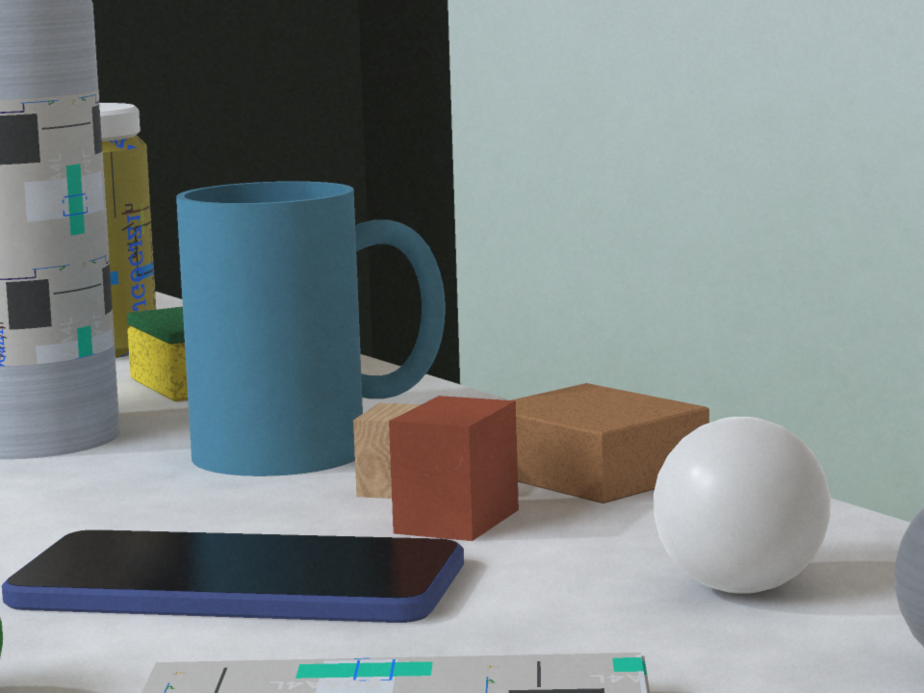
Report the depth value at the block at (453,467). (in inches)
The scene depth at the block at (453,467) is 30.4 inches.

From the camera's viewpoint, is the ball at (742,504) closer in than the surface at (54,334)? Answer yes or no.
yes

Let me know the depth of the surface at (388,440). (in inches)
The distance from the camera to the surface at (388,440) is 32.7 inches.

camera to the box at (599,440) distance pls
(in inches)
The box at (599,440) lies at roughly 32.1 inches from the camera.

I need the actual distance from the phone at (239,576) to the box at (599,440), not the on-screen one. (in inches)
In the real scene, the phone at (239,576) and the box at (599,440) are separated by 6.4 inches, point to point.

Looking at this photo, what's the depth of the phone at (239,576)? (in inches)
The phone at (239,576) sits 28.2 inches from the camera.

What's the distance from my viewpoint to the surface at (668,18)? (in inches)
The scene depth at the surface at (668,18) is 53.8 inches.

I want to know how far the surface at (105,79) is from the camera. (in inches)
From where the picture was taken, the surface at (105,79) is about 126.1 inches away.

